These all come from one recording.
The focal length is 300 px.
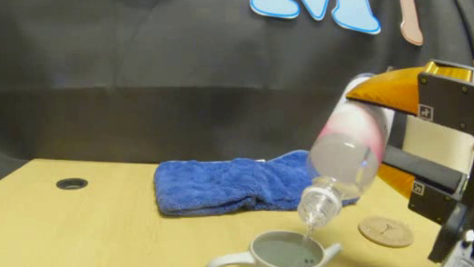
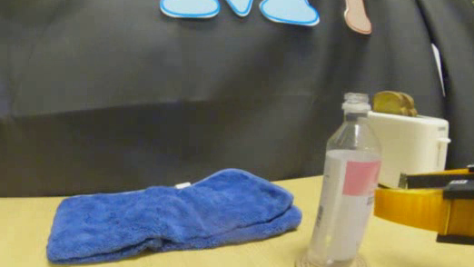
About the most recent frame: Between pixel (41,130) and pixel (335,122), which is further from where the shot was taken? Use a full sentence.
In terms of distance to the camera, between pixel (335,122) and pixel (41,130) the larger belongs to pixel (335,122).

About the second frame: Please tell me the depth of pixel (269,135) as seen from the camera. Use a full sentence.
Pixel (269,135) lies at roughly 663 mm from the camera.

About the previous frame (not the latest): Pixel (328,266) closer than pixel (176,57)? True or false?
true

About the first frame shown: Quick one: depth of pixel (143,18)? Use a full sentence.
Relative to the camera, pixel (143,18) sits at a depth of 563 mm.

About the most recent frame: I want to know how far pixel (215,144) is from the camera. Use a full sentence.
The z-distance from the camera to pixel (215,144) is 611 mm.

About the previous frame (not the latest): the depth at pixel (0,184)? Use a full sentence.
The camera's distance to pixel (0,184) comes out to 382 mm.

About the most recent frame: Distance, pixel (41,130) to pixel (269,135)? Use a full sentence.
The straight-line distance between pixel (41,130) and pixel (269,135) is 482 mm.

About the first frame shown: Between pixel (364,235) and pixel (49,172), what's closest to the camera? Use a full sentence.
Of pixel (364,235) and pixel (49,172), the camera is closer to pixel (364,235).

